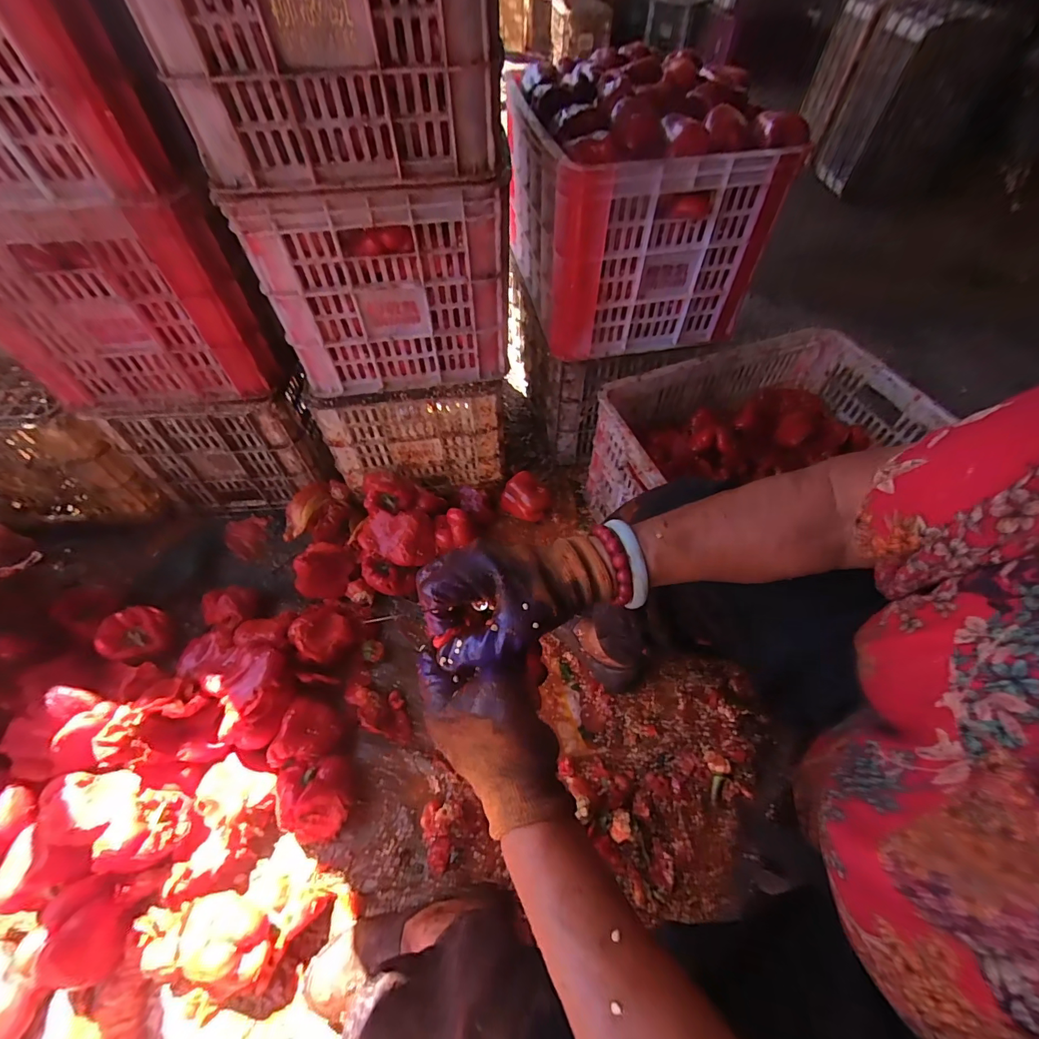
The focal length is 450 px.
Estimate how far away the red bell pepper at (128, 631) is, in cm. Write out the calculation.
Edge pixels: (94, 635), (174, 635)
Actual span: about 13.8 cm
Apparent span = 174 - 94 = 80 px
Distance = focal length * actual span / apparent span = 450 * 13.8 / 80 = 77.6 cm
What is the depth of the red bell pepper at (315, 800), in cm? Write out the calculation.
Edge pixels: (323, 757), (323, 843)
Actual span: about 12.5 cm
Apparent span = 843 - 757 = 86 px
Distance = focal length * actual span / apparent span = 450 * 12.5 / 86 = 65.4 cm
